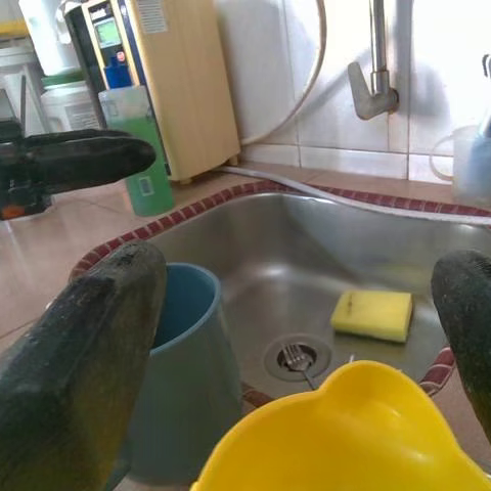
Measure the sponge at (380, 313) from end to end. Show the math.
Real span ≈ 9.5 cm
Edge pixels: (337, 306), (409, 318)
Span in pixels = √((409 − 337)² + (318 − 306)²) = 73 px
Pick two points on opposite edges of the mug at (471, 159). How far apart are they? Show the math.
Real span ≈ 9.0 cm
Edge pixels: (471, 126), (471, 205)
Span in pixels = 205 − 126 = 79 px
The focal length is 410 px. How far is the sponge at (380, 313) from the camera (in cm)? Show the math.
Distance = focal length × real span / span in pixels = 410 × 9.5 / 73 = 53.4 cm
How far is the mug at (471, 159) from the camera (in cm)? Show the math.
Distance = focal length × real span / span in pixels = 410 × 9.0 / 79 = 46.7 cm
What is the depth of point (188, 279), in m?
0.229
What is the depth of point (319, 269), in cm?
63.1
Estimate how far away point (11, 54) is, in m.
0.863
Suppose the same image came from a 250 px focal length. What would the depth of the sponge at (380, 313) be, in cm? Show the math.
Distance = focal length × real span / span in pixels = 250 × 9.5 / 73 = 32.5 cm
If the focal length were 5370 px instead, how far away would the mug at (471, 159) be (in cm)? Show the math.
Distance = focal length × real span / span in pixels = 5370 × 9.0 / 79 = 611.8 cm
